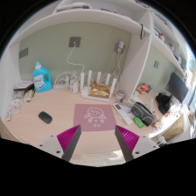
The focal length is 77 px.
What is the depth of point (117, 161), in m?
0.77
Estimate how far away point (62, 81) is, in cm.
66.4
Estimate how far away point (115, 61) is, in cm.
62.6
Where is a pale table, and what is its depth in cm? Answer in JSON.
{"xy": [59, 117], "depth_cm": 41.6}
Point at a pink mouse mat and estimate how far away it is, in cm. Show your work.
Pixel: (94, 115)
Edges: (73, 117), (114, 117)
Apparent span = 114 - 73 = 41 px
Actual span ≈ 25.7 cm
Depth = focal length · actual span / apparent span = 77 · 25.7 / 41 = 48.3 cm
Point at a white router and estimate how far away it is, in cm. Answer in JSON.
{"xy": [96, 98], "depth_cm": 58.0}
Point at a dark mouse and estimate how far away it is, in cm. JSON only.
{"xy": [45, 116], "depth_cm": 36.6}
